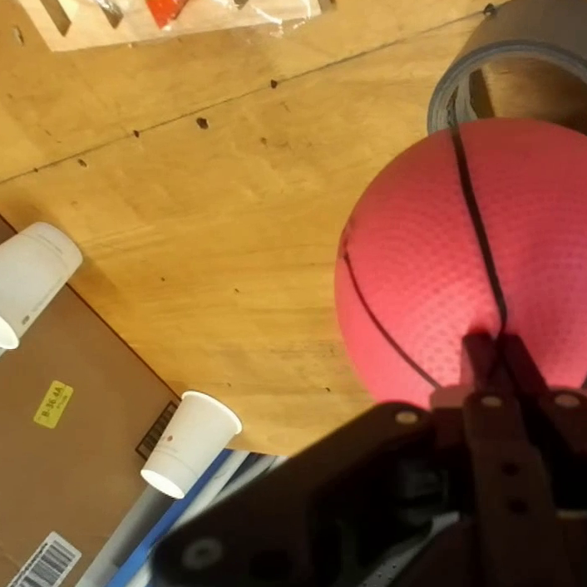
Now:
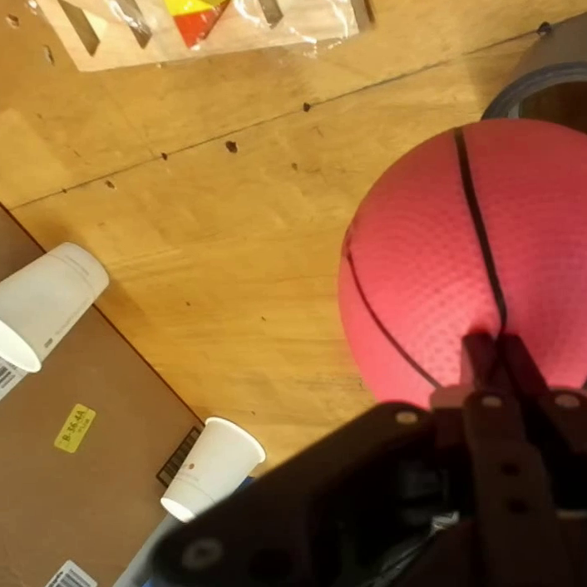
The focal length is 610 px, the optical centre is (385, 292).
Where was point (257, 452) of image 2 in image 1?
[234, 423]
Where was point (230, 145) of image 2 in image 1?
[201, 121]
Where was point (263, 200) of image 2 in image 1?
[234, 175]
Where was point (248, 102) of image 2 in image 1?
[217, 80]
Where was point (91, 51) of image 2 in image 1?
[62, 32]
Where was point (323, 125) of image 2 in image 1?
[290, 101]
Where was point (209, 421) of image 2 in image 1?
[185, 395]
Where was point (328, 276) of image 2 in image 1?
[298, 246]
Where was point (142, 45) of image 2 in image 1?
[113, 25]
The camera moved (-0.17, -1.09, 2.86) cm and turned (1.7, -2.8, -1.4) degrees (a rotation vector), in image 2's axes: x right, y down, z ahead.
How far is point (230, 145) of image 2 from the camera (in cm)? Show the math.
Match in image 1: (201, 121)
Lens distortion: small
Corrected for the turn = (201, 121) rotated by (-1.7, 2.8, 1.4) degrees = (238, 138)
Shift in x = 238 − 230 = 8 px, too small to triangulate
Depth by eye ≈ 40.5 cm
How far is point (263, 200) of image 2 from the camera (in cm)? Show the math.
Match in image 1: (234, 175)
Lens distortion: small
Corrected for the turn = (234, 175) rotated by (-1.7, 2.8, 1.4) degrees = (269, 192)
Shift in y = 192 − 200 = -8 px, too small to triangulate
Depth by eye ≈ 42.7 cm
